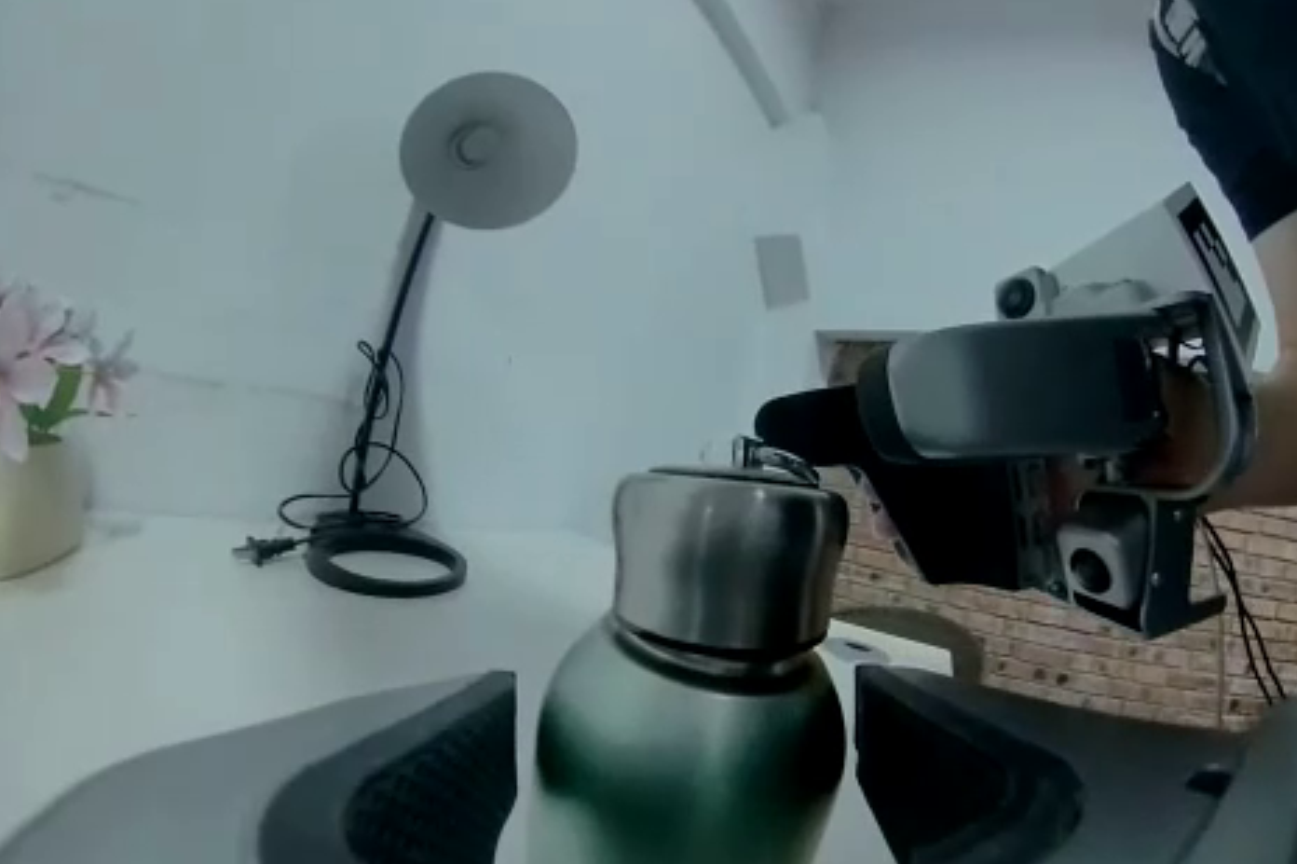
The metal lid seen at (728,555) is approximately 4.9 centimetres in width.
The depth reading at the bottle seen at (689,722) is 7.8 centimetres.
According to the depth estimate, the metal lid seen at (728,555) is 8.2 centimetres from the camera.
